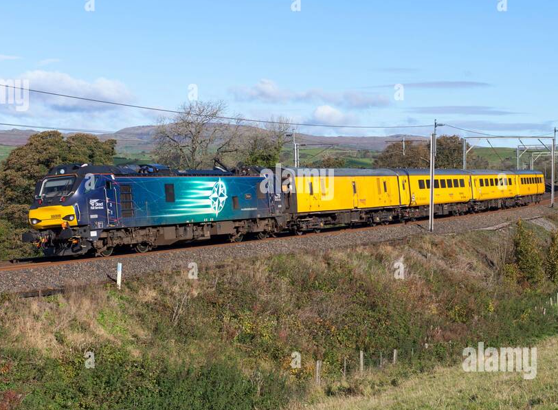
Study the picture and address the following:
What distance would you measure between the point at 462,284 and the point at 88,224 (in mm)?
20285

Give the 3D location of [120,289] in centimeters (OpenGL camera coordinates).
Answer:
(-510, -273, -2285)

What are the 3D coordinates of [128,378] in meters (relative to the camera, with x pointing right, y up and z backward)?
(-4.11, -4.72, -19.28)

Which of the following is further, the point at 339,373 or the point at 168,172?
the point at 168,172

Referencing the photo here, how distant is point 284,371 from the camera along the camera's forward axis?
77.8ft

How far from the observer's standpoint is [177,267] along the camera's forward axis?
2606 cm

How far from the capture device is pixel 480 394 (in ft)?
55.9

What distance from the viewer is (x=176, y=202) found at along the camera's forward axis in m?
29.6

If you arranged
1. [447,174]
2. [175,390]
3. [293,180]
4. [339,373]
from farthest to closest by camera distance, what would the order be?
1. [447,174]
2. [293,180]
3. [339,373]
4. [175,390]

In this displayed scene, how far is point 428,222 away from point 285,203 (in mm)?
16962

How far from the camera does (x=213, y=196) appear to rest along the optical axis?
31545mm

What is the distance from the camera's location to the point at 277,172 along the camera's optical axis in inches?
1446

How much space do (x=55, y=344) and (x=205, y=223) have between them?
1325 cm

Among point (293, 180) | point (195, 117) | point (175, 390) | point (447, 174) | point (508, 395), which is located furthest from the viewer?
point (195, 117)

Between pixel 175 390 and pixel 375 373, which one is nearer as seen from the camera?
pixel 175 390

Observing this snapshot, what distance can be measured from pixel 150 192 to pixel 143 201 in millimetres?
520

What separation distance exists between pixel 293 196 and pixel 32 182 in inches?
1415

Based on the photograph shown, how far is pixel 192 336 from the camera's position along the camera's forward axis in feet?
75.7

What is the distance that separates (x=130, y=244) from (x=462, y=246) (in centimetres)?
2226

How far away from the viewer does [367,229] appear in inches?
1675

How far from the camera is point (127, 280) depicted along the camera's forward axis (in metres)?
23.6

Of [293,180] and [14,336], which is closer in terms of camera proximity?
[14,336]

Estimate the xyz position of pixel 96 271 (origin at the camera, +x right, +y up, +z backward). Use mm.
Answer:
(-6163, -2256, -24012)
